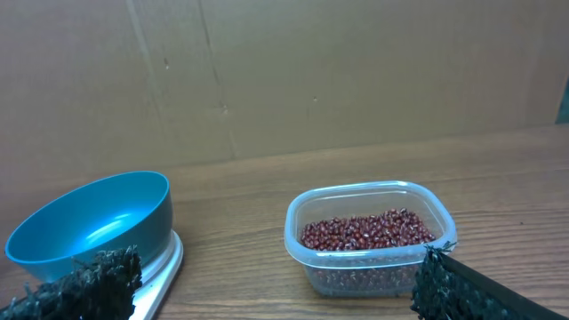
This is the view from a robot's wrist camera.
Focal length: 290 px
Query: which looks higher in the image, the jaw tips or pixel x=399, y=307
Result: The jaw tips
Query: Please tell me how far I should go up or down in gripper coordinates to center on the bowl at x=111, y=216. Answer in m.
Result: Down 0.169 meters
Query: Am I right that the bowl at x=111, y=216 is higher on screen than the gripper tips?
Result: Yes
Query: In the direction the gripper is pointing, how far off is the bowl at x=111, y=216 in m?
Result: Around 0.257 meters
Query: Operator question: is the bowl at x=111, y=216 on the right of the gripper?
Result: No
